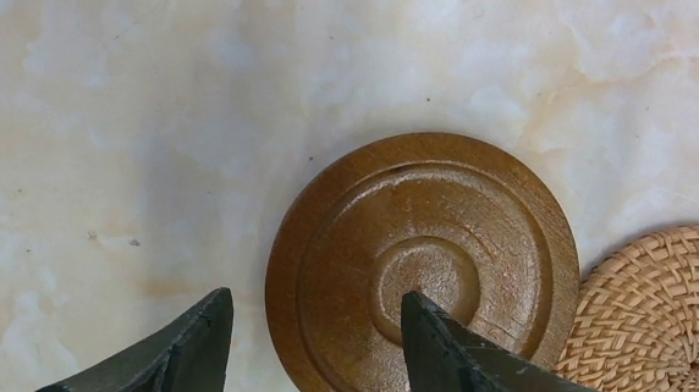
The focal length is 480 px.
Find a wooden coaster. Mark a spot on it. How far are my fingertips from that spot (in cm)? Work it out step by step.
Where the fingertips would meet: at (317, 304), depth ~ 14.9 cm
Wooden coaster: at (442, 216), depth ~ 16.1 cm
Ahead = object depth - fingertip depth = 16.1 - 14.9 = 1.2 cm
Right of the fingertips ~ 4.3 cm
Down from the fingertips ~ -2.8 cm
Distance = sqrt(ahead**2 + right**2 + down**2) = sqrt(1.2**2 + 4.3**2 + (-2.8)**2) = 5.3 cm
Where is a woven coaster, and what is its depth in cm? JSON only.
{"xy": [632, 346], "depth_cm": 17.6}
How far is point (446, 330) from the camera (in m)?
0.108
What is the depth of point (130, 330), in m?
0.170
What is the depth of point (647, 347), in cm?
17.6
